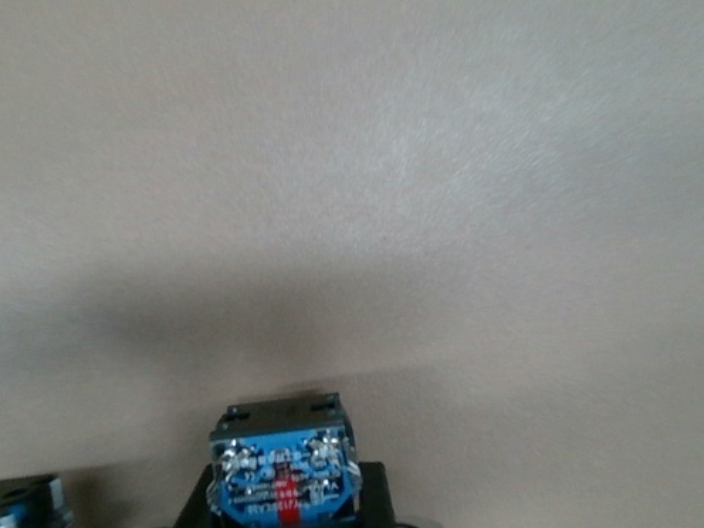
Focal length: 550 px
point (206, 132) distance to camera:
168mm.
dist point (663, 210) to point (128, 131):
168mm.
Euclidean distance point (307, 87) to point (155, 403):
110mm.
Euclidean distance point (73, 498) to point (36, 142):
115mm.
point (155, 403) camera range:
172mm.
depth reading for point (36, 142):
165mm.
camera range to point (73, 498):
173mm.
